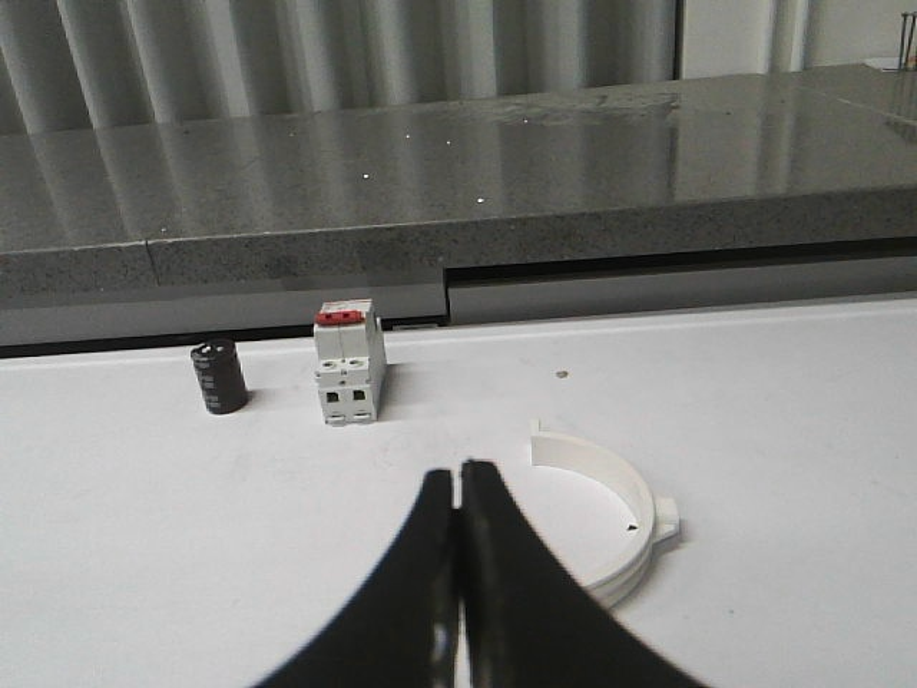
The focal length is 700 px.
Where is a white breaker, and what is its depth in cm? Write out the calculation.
Pixel: (347, 363)
Edges: (348, 300), (353, 423)
Size in the image = √((353 - 348)² + (423 - 300)²) = 123 px
Physical size ≈ 8.4 cm
Distance from the camera = focal length × physical size / size in the image = 700 × 8.4 / 123 = 47.8 cm
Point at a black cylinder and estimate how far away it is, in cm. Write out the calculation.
Pixel: (219, 379)
Edges: (209, 339), (229, 413)
Size in the image = √((229 - 209)² + (413 - 339)²) = 77 px
Physical size ≈ 5.4 cm
Distance from the camera = focal length × physical size / size in the image = 700 × 5.4 / 77 = 49.1 cm
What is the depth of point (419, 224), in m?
0.543
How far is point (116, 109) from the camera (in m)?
1.112
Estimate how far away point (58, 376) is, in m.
0.577
